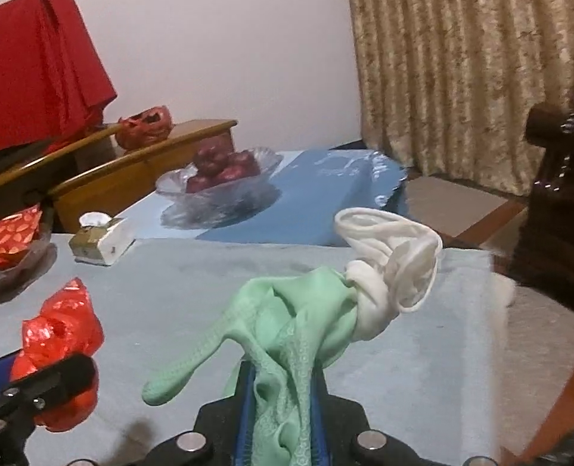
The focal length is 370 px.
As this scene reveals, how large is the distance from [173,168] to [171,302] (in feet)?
3.508

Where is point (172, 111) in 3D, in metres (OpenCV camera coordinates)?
(-0.584, -0.643, 1.768)

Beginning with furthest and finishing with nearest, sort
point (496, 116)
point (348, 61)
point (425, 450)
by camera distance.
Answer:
point (348, 61) → point (496, 116) → point (425, 450)

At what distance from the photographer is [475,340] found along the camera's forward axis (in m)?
0.290

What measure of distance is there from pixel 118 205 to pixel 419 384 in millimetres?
1318

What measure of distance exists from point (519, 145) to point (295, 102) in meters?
1.366

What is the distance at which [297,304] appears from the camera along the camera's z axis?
0.135m

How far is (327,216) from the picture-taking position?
664 mm

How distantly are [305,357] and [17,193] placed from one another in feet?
4.684

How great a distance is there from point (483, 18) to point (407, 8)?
50.5cm

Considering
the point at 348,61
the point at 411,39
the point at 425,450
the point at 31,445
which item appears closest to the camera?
the point at 425,450

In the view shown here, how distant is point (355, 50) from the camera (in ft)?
7.774

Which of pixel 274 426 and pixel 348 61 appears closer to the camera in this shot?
pixel 274 426

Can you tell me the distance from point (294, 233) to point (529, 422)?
74.3 cm

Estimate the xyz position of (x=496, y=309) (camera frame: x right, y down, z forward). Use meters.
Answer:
(0.258, 0.087, 0.390)

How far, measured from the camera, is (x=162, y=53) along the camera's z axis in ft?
5.375

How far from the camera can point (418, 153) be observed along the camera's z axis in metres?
2.283

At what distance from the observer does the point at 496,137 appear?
1.807m

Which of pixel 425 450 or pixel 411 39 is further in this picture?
pixel 411 39

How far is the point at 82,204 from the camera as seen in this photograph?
1.236 metres

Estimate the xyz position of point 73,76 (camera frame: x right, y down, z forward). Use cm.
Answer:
(-79.0, -61.8, 112.0)

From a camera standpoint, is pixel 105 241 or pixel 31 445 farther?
pixel 105 241

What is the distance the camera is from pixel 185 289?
1.658 ft
